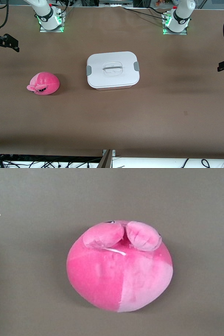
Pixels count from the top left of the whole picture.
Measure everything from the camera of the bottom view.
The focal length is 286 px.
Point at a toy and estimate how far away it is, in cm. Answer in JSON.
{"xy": [120, 273], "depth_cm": 44.6}
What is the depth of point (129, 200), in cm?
55.7
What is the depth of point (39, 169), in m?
0.551
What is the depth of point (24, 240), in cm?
57.9
